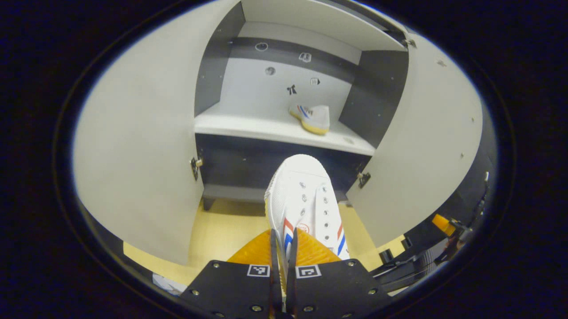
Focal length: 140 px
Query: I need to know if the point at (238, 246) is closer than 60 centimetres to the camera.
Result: Yes
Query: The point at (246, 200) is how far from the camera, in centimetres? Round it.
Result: Approx. 28 centimetres
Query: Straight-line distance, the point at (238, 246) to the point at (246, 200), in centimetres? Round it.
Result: Approx. 15 centimetres
